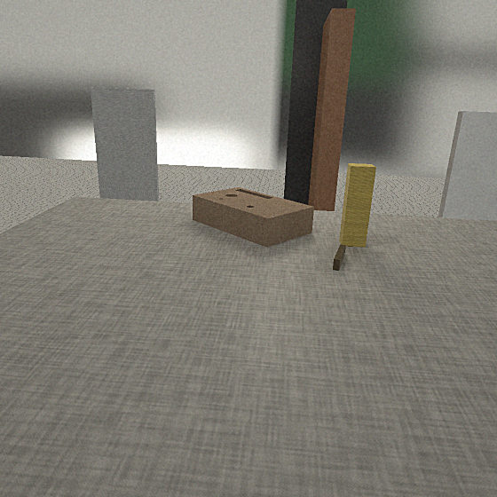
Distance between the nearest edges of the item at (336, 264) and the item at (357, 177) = 4.4 cm
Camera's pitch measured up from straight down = 70 degrees
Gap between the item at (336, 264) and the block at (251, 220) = 10.4 cm
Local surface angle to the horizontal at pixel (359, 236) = 90 degrees
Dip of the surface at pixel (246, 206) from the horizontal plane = 1 degree
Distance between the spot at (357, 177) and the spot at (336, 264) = 16.8 cm
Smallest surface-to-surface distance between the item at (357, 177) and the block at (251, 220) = 6.3 cm
